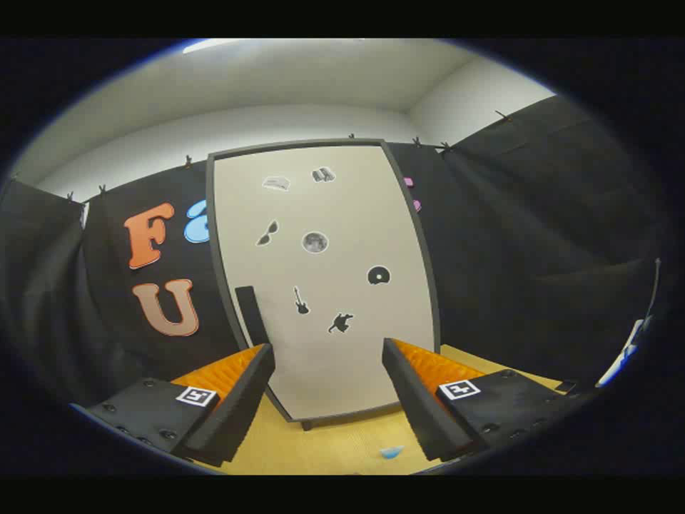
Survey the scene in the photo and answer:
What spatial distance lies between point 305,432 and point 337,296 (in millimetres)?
461

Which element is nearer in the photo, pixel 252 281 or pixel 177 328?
pixel 252 281

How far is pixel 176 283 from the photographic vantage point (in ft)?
2.453

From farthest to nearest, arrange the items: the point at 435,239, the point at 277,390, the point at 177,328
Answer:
1. the point at 435,239
2. the point at 177,328
3. the point at 277,390

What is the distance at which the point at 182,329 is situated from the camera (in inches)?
28.61

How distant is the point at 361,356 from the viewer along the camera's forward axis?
40.9 centimetres

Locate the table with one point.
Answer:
(332, 443)

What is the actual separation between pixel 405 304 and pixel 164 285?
888 mm

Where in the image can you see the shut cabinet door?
[326,278]

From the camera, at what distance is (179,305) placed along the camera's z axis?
2.422 ft

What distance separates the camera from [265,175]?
0.418 m

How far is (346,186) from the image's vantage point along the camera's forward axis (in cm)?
45.0

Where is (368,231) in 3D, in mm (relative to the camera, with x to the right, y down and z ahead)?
(50, -56, 443)

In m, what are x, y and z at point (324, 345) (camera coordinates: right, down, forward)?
(-0.031, 0.185, 0.397)

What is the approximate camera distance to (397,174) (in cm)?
48.0

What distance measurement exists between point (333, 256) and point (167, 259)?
0.774 metres

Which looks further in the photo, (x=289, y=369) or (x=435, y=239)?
(x=435, y=239)

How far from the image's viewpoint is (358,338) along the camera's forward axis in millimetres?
410

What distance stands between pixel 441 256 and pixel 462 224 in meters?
0.281

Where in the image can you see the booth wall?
(518, 235)
